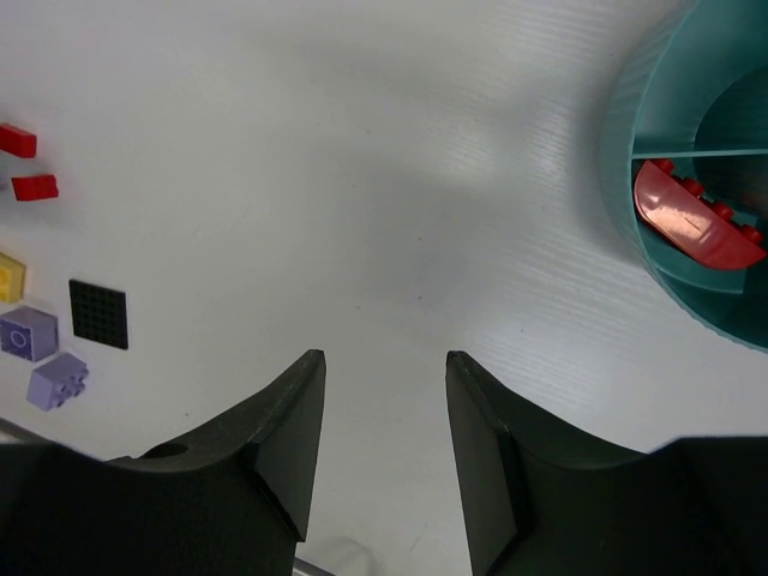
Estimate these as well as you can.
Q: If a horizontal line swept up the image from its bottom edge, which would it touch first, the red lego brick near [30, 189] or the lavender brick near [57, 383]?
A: The lavender brick
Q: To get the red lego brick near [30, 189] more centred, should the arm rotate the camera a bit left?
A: Yes
